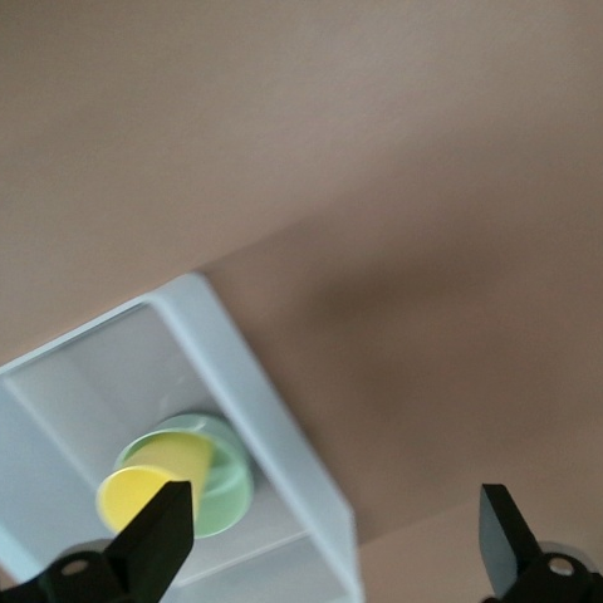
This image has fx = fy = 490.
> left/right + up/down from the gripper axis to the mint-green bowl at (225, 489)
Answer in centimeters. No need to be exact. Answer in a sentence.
In the gripper frame, pointing the fingers straight at the mint-green bowl at (225, 489) calls for a shift of 12 cm to the left and 12 cm down.
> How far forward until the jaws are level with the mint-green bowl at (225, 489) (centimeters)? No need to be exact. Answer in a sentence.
Along the gripper's pointing direction, the mint-green bowl at (225, 489) lies ahead of the fingertips by 26 cm.
